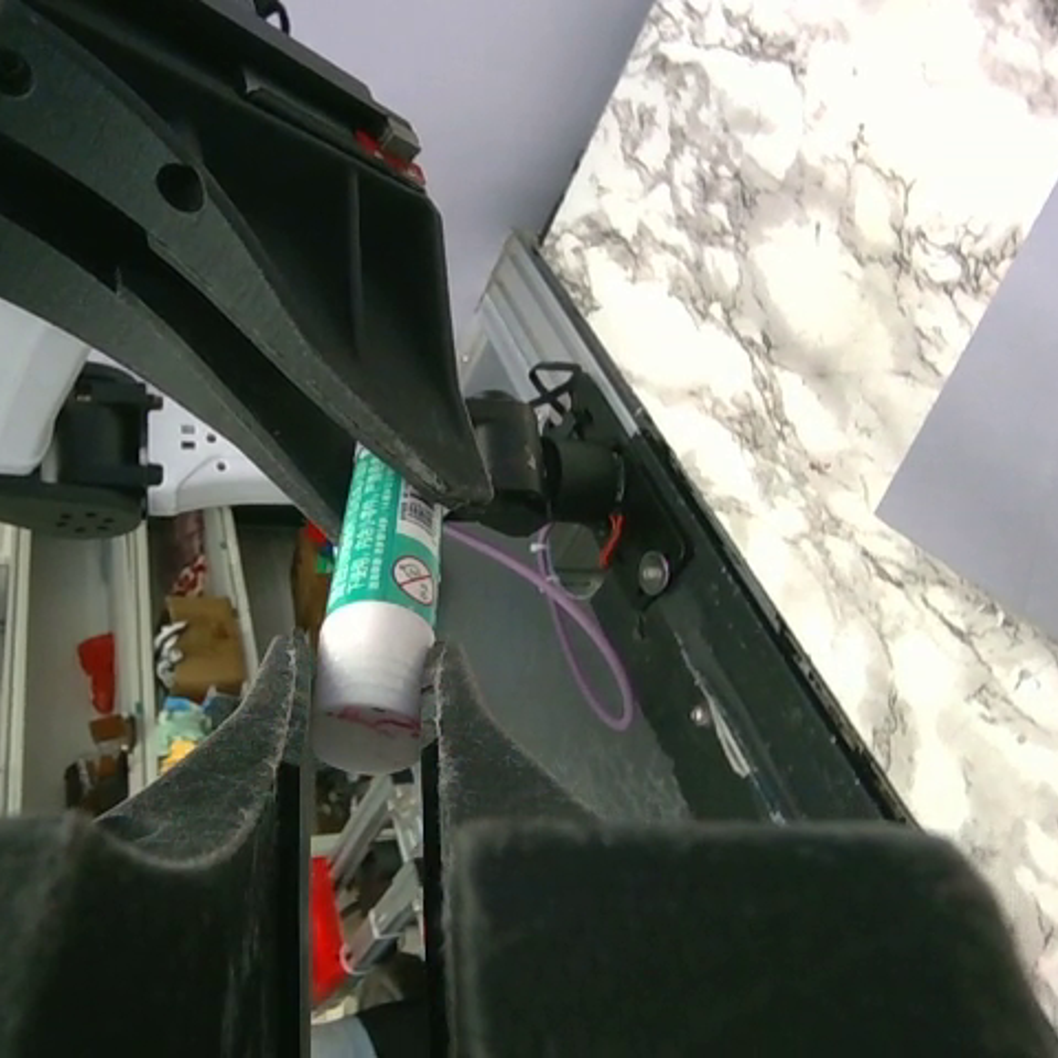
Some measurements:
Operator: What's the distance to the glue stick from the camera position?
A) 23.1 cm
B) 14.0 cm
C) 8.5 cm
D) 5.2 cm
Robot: B)
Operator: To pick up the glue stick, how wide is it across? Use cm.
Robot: 1.8 cm.
